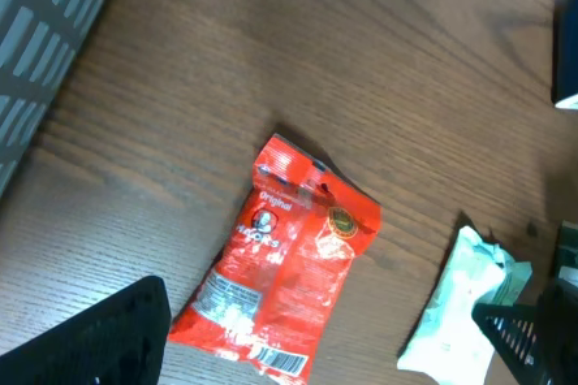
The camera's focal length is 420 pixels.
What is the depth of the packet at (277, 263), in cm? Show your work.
Real size ≈ 8.9 cm
Opposite edges: (230, 240), (337, 294)
Size in pixels = √((337 − 230)² + (294 − 240)²) = 120 px
Distance = focal length × real size ÷ size in pixels = 420 × 8.9 ÷ 120 = 31.1 cm
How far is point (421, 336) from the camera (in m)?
0.373
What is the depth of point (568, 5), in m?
0.404
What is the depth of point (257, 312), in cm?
29.7
